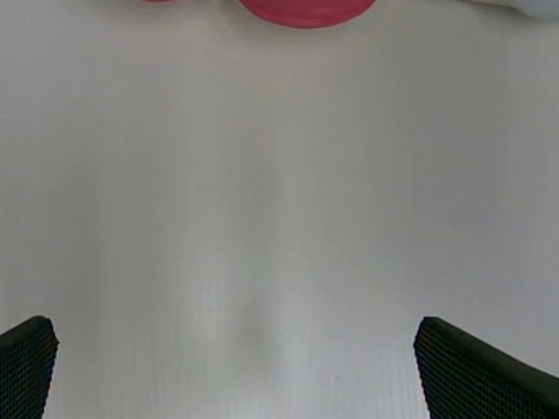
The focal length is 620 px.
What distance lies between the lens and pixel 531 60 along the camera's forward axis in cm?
40.5

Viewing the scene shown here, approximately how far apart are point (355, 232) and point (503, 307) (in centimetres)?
10.2

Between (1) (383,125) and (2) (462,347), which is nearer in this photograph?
(2) (462,347)

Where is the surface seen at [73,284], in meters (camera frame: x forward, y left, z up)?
(0.342, 0.117, -0.042)

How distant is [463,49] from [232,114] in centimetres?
15.2

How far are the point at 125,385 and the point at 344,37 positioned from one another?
244 millimetres

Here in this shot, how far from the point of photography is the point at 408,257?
0.373m

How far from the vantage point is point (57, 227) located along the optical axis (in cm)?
34.6

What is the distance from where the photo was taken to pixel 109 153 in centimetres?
35.7

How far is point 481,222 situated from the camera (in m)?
0.383

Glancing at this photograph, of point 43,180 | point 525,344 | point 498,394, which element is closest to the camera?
point 498,394

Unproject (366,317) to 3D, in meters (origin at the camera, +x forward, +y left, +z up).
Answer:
(0.364, -0.051, -0.064)

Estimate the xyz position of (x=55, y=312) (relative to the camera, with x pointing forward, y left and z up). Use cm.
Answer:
(33.8, 12.6, -5.8)

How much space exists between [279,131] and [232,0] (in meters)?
0.085

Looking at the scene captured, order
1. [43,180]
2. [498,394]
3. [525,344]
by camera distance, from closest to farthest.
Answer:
[498,394] < [43,180] < [525,344]

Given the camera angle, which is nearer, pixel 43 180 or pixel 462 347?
pixel 462 347

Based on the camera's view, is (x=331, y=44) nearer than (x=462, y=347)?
No

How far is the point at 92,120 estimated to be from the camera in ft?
1.175

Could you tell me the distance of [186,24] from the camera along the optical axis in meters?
0.375

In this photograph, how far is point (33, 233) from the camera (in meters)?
0.343

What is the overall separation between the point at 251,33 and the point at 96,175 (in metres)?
0.126

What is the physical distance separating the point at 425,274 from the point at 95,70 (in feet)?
0.754

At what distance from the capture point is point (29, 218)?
344 millimetres
